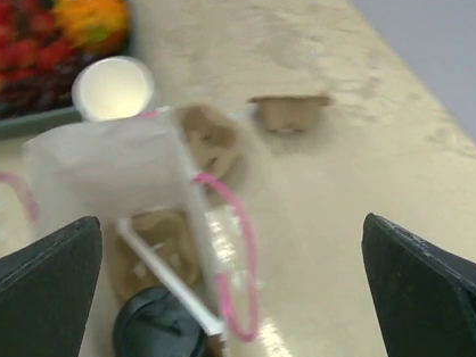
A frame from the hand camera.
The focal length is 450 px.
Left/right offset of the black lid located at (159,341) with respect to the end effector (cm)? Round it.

7 cm to the left

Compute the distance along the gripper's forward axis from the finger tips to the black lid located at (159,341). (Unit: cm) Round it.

~6 cm

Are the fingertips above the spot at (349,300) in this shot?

yes

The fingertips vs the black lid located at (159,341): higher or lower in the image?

higher

